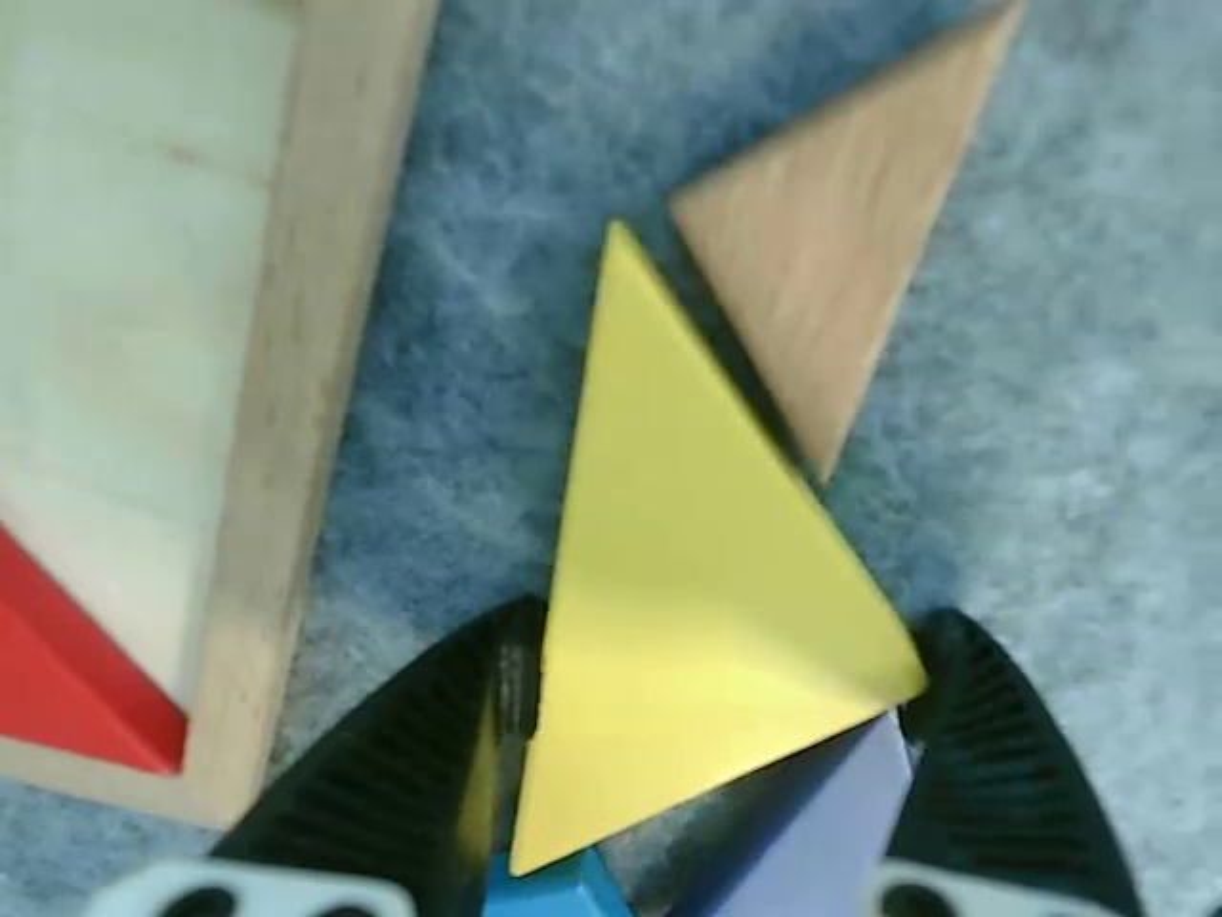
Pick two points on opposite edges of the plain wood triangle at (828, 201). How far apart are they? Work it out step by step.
True span: about 1.9 cm
Edges: (732, 161), (926, 242)
Span in the image = sqrt((926 - 732)^2 + (242 - 161)^2) = 210 px
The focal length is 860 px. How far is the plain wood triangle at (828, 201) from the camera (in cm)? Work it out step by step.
Depth = focal length * true span / span in the image = 860 * 1.9 / 210 = 7.8 cm
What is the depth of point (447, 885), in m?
0.077
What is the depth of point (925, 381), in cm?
9.7
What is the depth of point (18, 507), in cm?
10.4
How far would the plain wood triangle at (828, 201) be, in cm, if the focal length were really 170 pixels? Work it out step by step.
Depth = focal length * true span / span in the image = 170 * 1.9 / 210 = 1.5 cm
